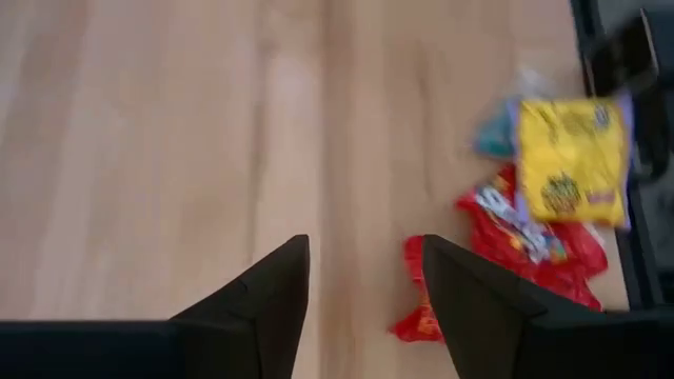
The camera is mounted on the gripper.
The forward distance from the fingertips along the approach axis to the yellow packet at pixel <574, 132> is 107 mm.
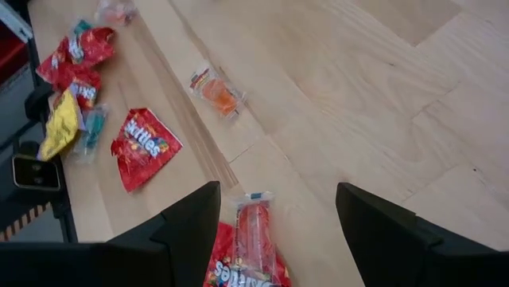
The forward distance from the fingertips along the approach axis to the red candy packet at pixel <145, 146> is 152 mm.
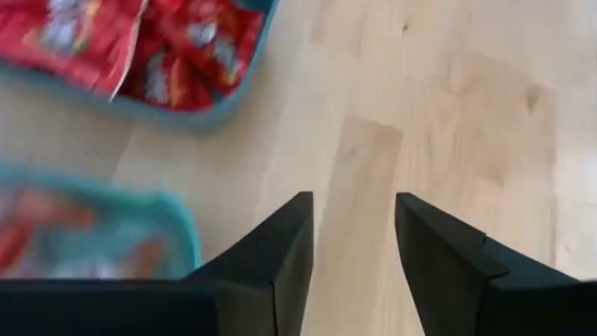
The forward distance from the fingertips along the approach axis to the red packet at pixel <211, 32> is 139 mm.
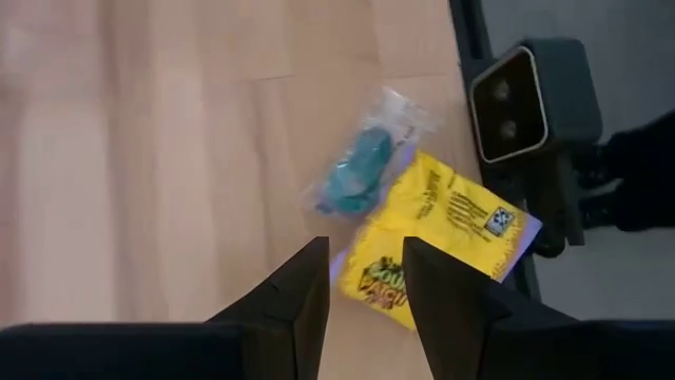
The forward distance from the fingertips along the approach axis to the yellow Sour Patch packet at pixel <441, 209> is 43 mm.
